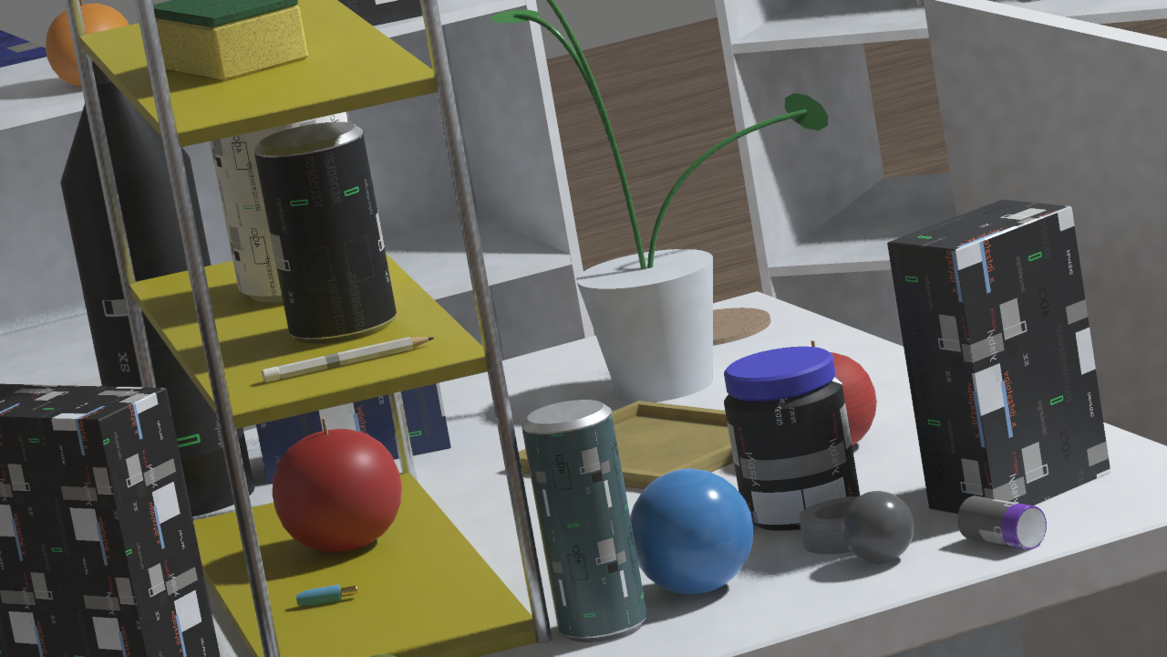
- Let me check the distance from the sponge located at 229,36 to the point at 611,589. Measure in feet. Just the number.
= 1.3
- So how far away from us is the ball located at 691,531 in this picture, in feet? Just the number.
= 8.7
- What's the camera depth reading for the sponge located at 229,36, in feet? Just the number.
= 8.8
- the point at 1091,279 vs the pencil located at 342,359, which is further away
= point at 1091,279
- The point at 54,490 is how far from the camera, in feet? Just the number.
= 8.2
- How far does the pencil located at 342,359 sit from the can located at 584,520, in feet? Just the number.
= 0.6
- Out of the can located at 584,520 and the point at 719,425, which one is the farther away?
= point at 719,425
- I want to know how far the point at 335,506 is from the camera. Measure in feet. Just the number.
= 9.3
